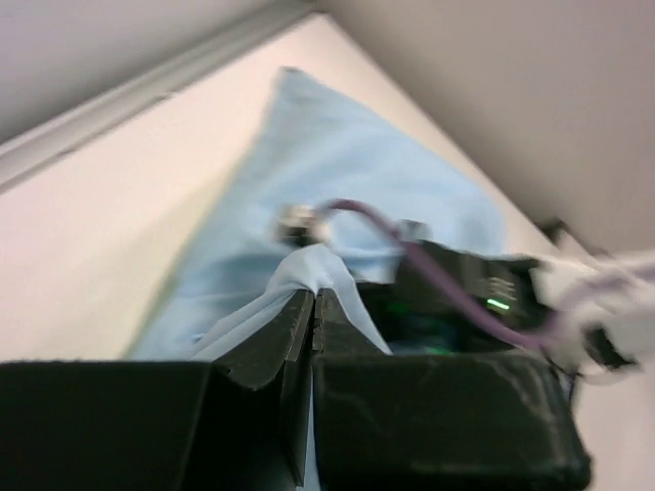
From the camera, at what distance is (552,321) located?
313mm

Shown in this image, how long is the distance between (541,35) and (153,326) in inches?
30.08

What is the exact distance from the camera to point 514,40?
28.06 inches

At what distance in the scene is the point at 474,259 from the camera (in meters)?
0.286

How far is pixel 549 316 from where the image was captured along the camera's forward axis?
12.39 inches

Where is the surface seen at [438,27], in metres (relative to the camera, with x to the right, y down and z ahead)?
(0.211, -0.436, 0.770)

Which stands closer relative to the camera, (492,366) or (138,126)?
(492,366)

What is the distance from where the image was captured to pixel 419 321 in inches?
10.99

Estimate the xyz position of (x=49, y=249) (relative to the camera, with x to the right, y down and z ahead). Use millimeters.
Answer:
(-300, -2, 422)

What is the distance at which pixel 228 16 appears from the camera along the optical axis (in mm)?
638

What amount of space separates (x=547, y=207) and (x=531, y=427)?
988 mm

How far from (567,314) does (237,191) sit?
0.403 meters

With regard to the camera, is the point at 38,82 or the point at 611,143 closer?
the point at 38,82

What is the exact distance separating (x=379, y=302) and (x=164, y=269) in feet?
0.885

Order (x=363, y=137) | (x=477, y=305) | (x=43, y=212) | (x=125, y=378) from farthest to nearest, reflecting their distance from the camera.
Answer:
(x=363, y=137) → (x=43, y=212) → (x=477, y=305) → (x=125, y=378)

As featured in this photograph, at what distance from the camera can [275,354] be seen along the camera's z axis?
0.084 metres

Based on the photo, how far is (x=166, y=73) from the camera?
576mm

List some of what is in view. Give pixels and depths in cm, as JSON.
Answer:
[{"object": "pillowcase", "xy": [338, 184], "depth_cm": 60.8}]
